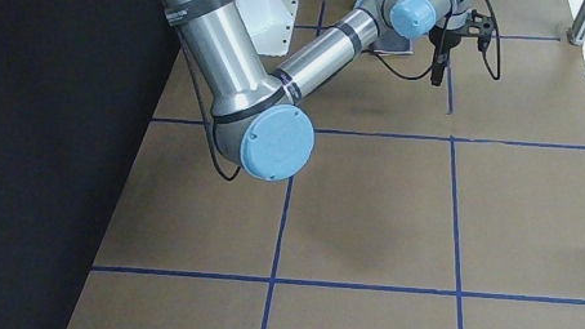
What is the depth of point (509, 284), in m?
1.018
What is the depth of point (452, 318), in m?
0.977
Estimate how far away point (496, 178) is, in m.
1.168
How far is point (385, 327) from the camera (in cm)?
96.8
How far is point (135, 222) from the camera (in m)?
1.096
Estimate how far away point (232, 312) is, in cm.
98.5
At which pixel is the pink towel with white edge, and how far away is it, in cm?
(388, 35), 97.1 cm
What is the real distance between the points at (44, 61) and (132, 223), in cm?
39.1
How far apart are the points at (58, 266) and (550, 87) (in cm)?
132.3
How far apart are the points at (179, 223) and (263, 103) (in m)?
0.559
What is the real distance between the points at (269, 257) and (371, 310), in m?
0.251
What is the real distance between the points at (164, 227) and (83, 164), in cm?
25.7
